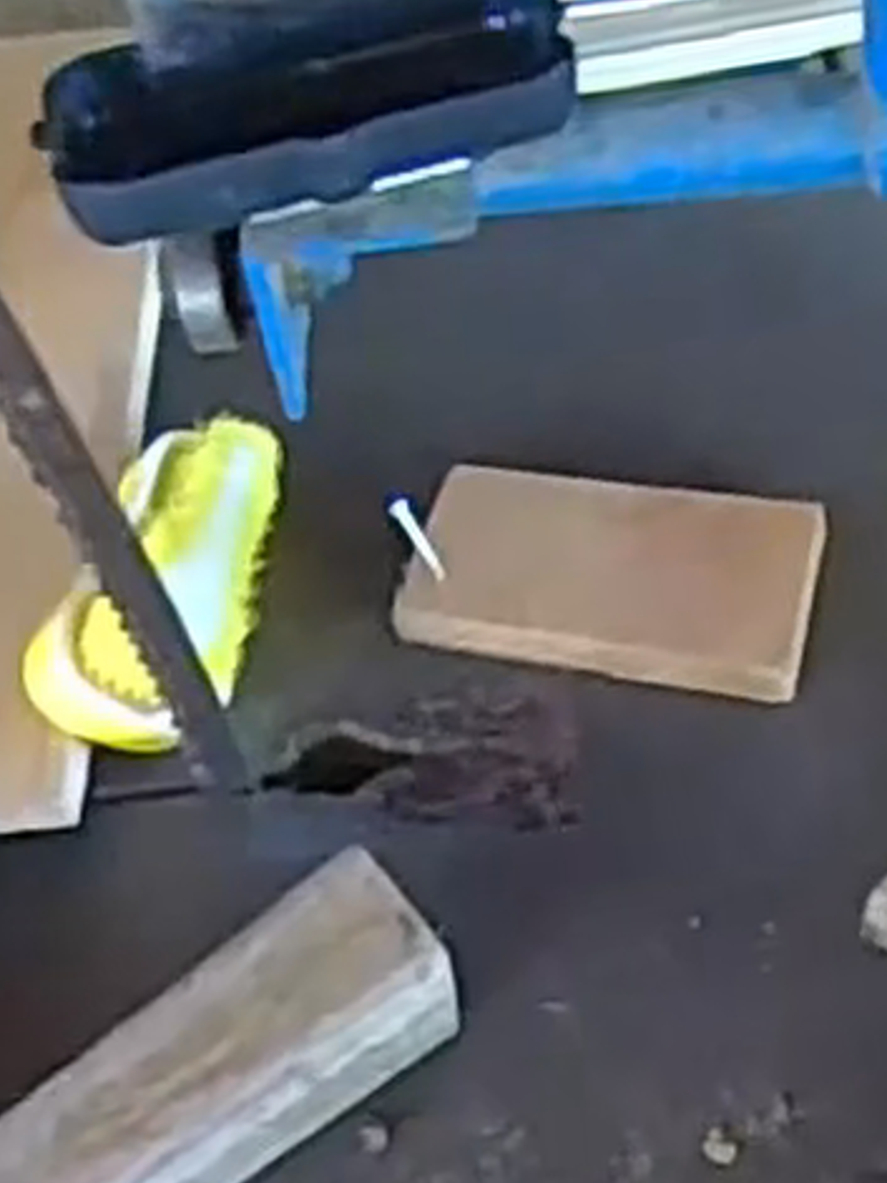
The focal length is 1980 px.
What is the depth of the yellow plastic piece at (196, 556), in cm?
63.5
